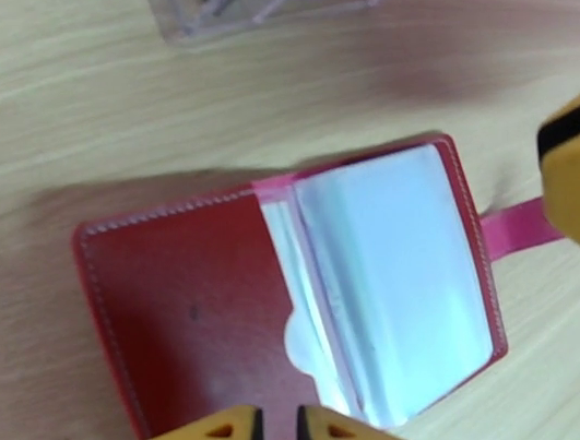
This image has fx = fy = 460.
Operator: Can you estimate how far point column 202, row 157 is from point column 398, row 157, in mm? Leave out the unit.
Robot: 73
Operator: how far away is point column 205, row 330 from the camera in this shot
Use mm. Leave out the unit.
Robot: 133
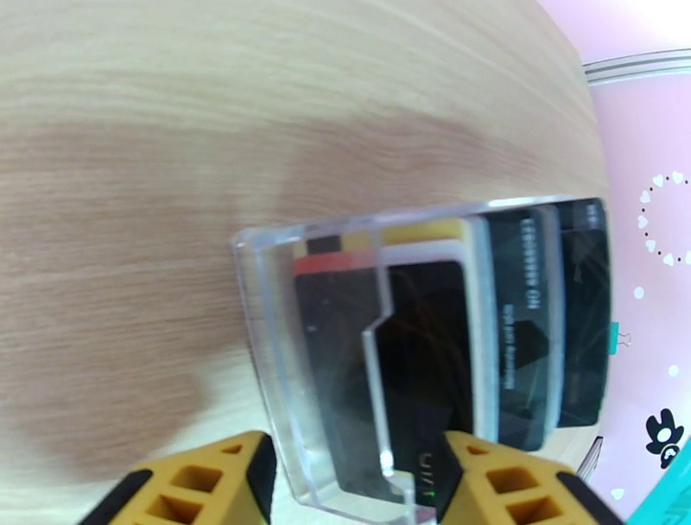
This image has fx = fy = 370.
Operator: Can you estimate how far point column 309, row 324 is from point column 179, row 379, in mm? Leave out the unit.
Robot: 44
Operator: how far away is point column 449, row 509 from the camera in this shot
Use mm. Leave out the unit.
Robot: 71
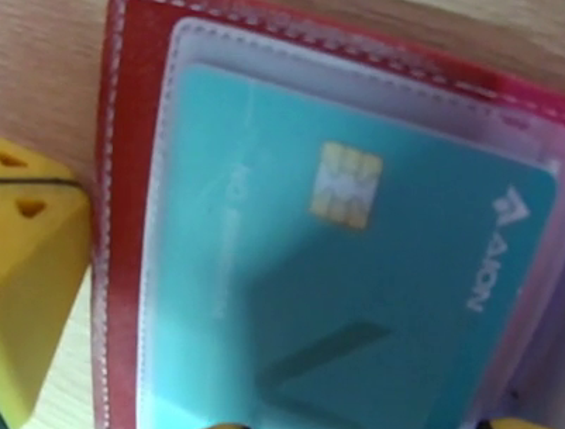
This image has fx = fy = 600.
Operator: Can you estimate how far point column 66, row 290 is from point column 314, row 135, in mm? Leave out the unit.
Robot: 51
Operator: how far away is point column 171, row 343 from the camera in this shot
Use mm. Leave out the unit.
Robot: 103
